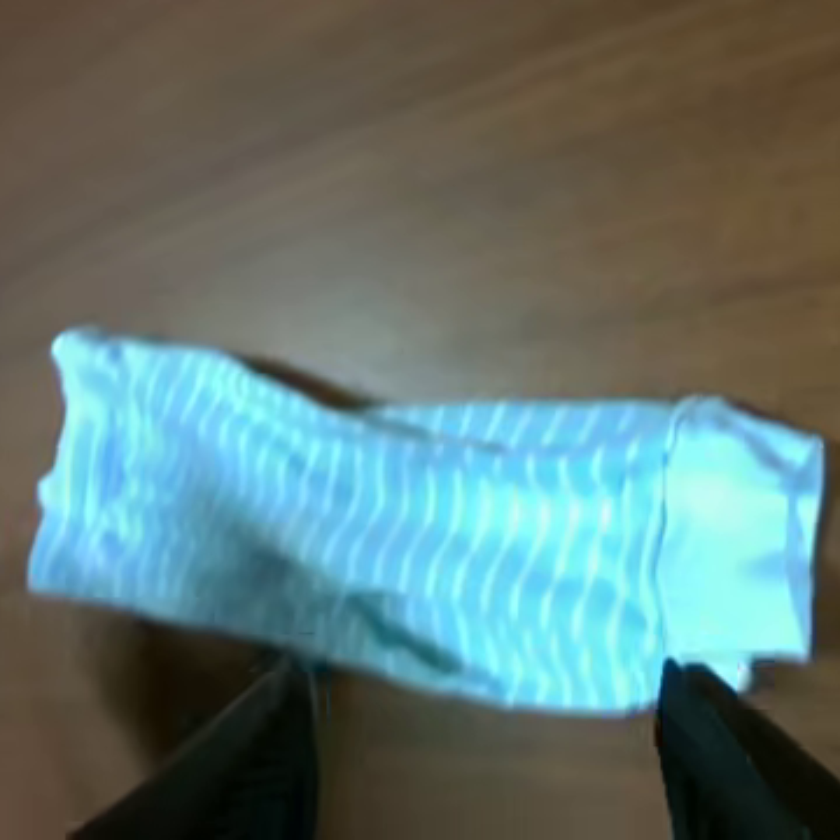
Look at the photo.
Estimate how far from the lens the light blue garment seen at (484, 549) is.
about 9.7 in

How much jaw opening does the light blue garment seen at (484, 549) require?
about 3.7 in

